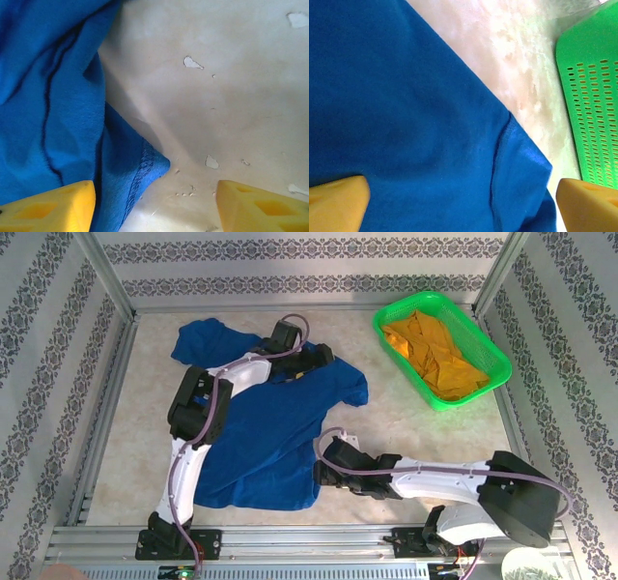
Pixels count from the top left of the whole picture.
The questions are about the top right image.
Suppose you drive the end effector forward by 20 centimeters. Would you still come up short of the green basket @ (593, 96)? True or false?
false
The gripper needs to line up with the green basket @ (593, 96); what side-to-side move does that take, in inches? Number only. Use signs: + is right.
6.2
